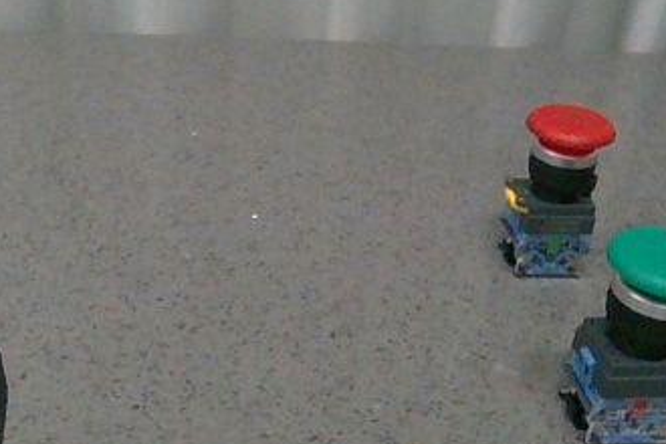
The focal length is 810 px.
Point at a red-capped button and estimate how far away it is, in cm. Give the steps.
Location: (570, 132)
Edge pixels: (529, 130), (614, 130)
Size in pixels = 614 - 529 = 85 px
Real size ≈ 3.6 cm
Distance = focal length * real size / size in pixels = 810 * 3.6 / 85 = 34.3 cm
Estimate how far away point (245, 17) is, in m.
0.678
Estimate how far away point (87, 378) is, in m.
0.314
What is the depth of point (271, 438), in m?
0.289
